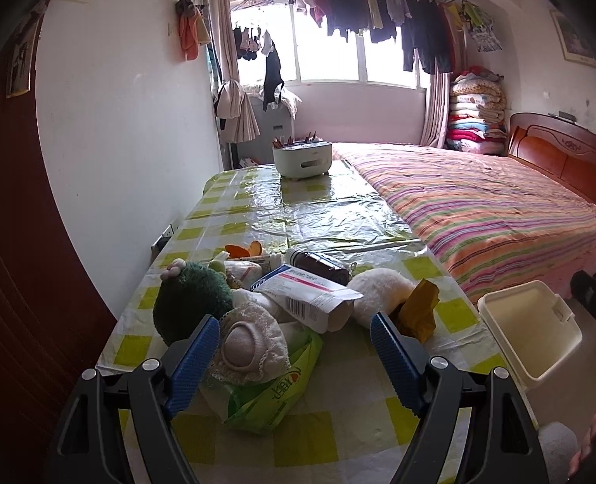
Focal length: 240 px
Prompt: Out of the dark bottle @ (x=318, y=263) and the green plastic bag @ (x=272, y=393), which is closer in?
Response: green plastic bag

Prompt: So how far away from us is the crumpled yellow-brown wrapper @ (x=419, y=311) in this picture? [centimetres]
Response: 23.6

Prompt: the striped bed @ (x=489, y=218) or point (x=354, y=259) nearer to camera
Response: point (x=354, y=259)

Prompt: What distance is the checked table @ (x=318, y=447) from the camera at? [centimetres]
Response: 15.0

